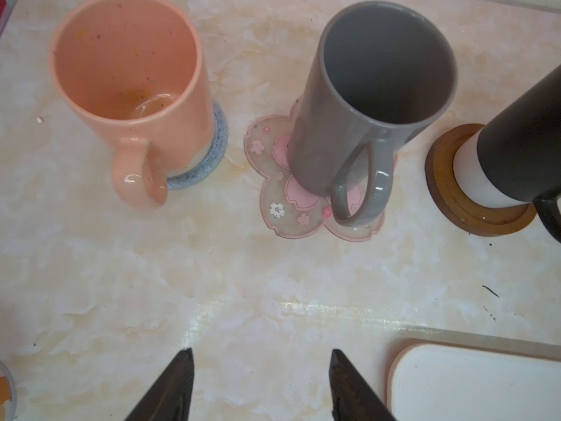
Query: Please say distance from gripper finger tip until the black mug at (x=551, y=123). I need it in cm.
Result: 22.8 cm
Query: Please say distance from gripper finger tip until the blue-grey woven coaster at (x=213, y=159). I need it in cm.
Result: 18.3 cm
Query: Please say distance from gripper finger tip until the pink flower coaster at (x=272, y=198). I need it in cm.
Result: 15.9 cm
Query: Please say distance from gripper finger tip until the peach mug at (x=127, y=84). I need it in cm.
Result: 22.3 cm
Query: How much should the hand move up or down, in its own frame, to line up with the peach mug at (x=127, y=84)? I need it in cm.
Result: up by 8.4 cm
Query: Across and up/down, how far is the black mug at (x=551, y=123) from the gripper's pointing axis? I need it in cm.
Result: right by 18.9 cm and up by 6.4 cm
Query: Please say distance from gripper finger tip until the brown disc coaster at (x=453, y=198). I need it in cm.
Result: 24.4 cm
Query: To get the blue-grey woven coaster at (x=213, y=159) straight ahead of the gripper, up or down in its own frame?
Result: up
